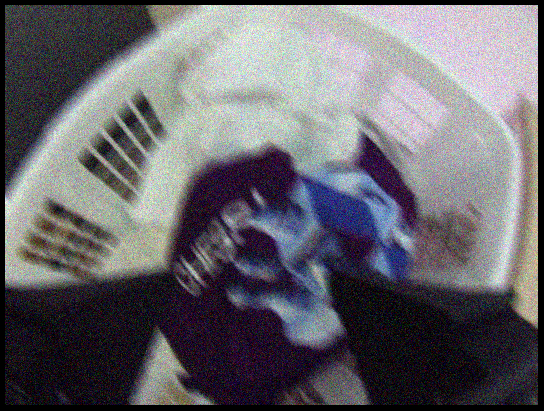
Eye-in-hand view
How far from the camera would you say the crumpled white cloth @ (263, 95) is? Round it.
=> Approximately 0.24 m.
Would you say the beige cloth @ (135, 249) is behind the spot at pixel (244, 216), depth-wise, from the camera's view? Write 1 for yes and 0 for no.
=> 1
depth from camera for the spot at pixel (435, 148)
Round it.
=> Close to 0.29 m.
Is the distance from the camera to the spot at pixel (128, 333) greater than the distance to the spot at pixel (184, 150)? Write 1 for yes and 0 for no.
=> 0
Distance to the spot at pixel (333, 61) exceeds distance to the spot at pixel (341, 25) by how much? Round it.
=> That's about 0.05 m.
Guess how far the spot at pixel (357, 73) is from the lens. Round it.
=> The spot at pixel (357, 73) sits about 0.30 m away.
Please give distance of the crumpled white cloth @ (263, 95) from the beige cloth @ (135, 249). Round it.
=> approx 0.24 m
